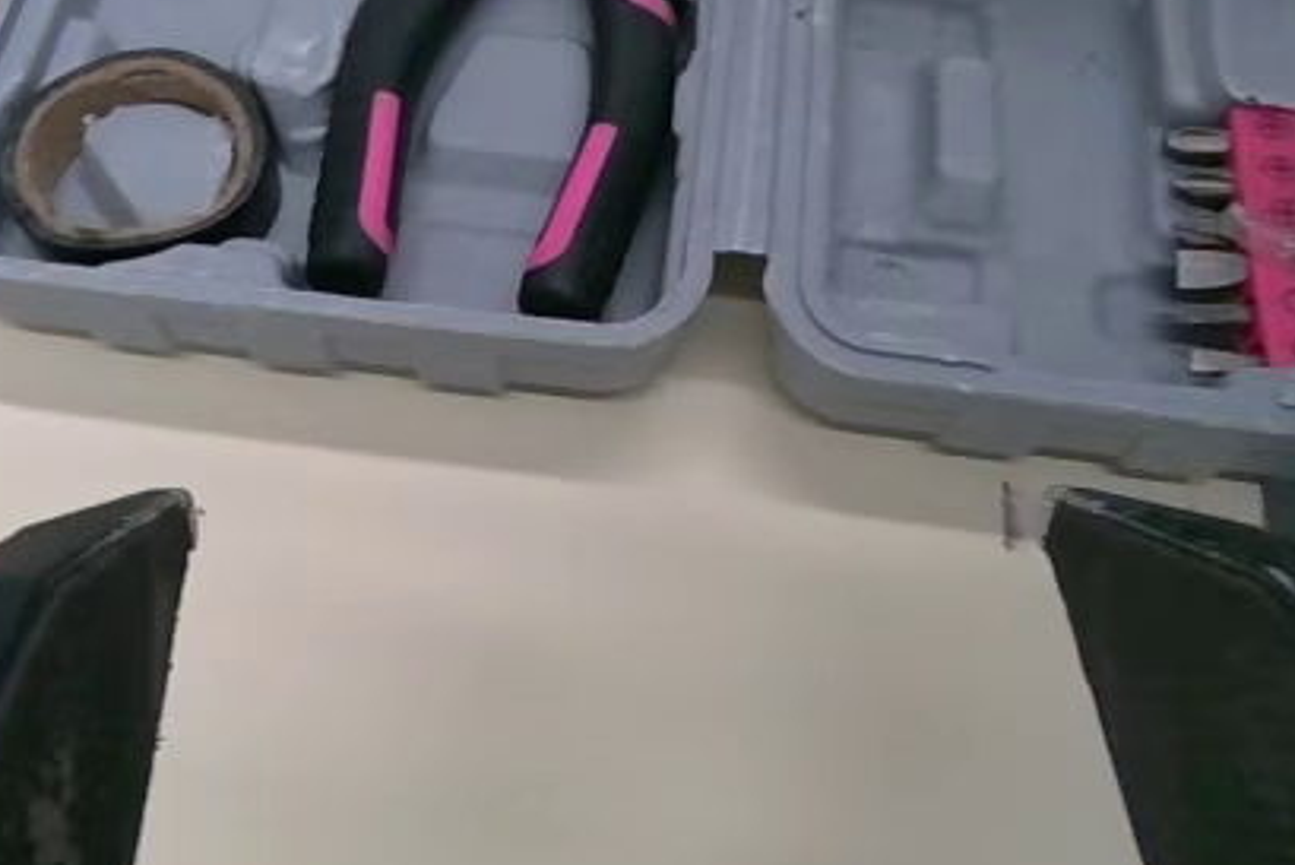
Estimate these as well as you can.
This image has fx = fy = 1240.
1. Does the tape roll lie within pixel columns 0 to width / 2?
yes
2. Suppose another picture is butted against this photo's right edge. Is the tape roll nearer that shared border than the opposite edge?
no
